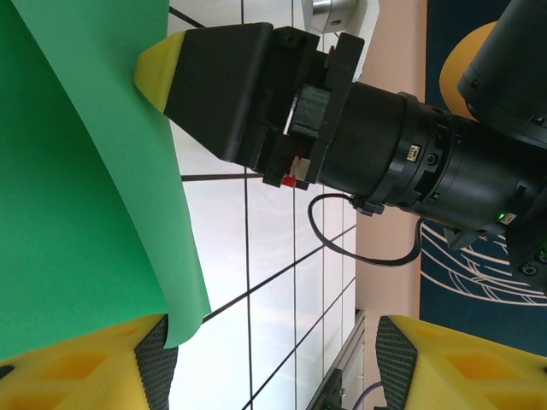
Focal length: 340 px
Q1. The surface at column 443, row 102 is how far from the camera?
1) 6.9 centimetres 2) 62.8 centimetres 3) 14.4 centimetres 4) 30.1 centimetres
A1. 2) 62.8 centimetres

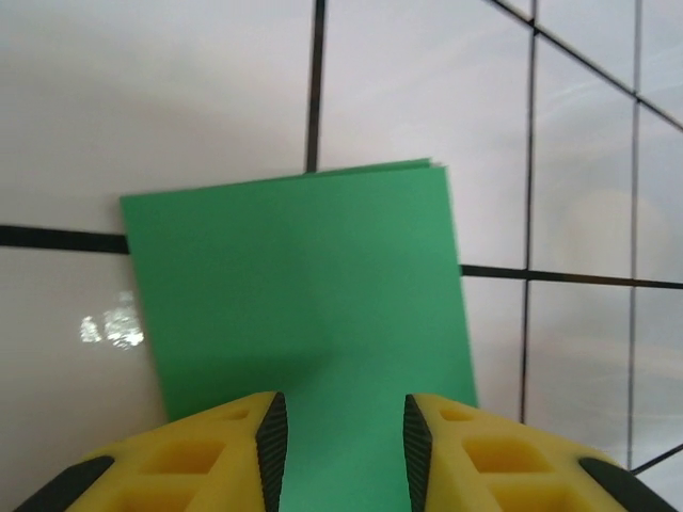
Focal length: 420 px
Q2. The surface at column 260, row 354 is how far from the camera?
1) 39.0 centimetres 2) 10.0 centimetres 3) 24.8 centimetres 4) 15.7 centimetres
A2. 2) 10.0 centimetres

